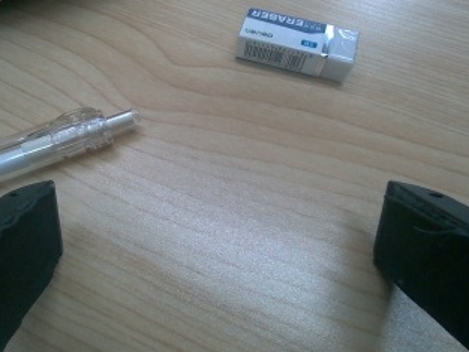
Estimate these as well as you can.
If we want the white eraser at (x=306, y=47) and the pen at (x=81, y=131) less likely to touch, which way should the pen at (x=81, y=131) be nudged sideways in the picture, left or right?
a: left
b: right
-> a: left
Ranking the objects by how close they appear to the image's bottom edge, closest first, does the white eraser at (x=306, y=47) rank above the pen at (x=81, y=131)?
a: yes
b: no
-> b: no
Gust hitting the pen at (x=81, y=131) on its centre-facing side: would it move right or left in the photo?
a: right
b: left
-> b: left
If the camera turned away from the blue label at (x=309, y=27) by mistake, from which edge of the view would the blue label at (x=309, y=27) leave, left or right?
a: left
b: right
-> b: right
